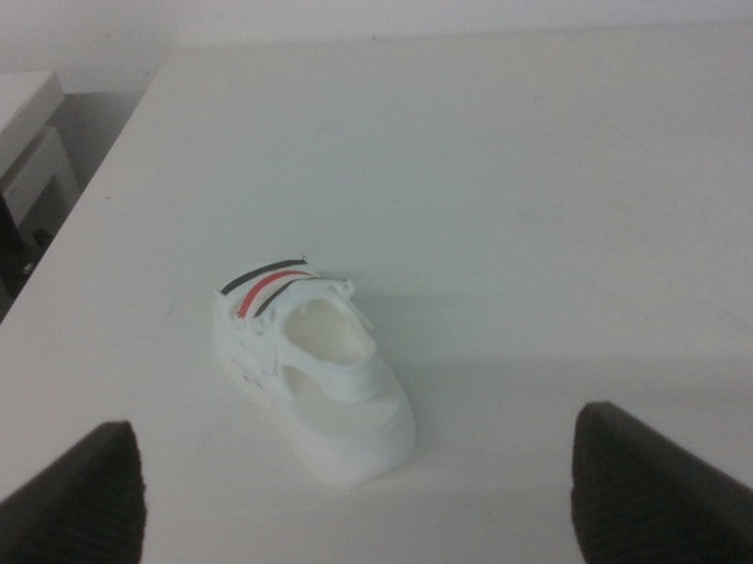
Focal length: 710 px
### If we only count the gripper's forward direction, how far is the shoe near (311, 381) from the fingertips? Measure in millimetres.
approximately 129 mm

